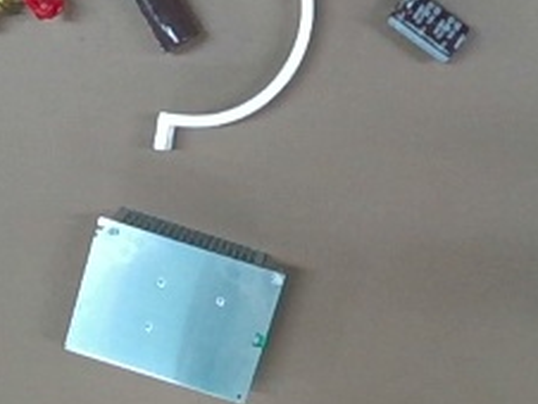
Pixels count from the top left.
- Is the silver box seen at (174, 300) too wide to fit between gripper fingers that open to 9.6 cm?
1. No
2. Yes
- 2.
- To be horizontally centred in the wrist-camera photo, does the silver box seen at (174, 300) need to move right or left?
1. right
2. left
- 1.
